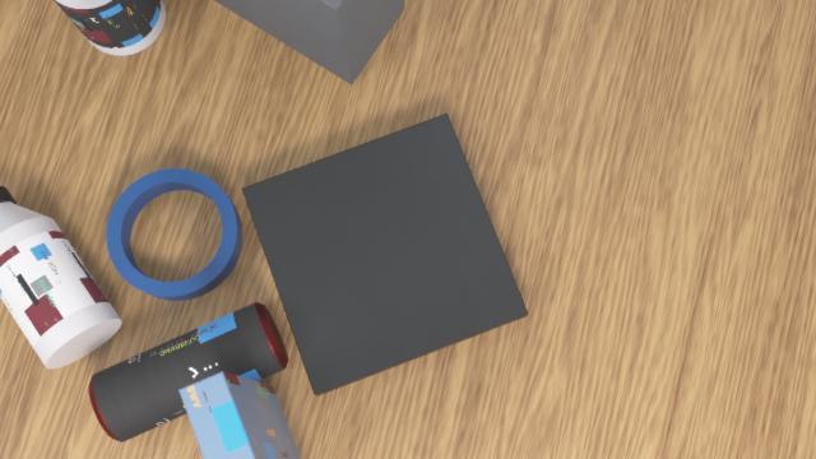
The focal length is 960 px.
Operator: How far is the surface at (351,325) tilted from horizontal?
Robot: around 0 deg
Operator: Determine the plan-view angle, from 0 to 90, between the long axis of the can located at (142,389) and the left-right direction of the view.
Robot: around 24 deg
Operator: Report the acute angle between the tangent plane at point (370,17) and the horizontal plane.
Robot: around 90 deg
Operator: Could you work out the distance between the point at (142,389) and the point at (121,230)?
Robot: around 12.7cm
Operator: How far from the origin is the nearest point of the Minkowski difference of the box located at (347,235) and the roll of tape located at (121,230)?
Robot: around 1.0cm
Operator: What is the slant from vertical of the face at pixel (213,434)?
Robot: around 90 deg
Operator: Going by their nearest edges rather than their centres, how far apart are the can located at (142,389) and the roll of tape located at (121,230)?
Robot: around 2.7cm
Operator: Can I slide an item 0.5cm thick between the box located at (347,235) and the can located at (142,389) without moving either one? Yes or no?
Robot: yes
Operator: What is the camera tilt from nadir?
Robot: around 12 deg
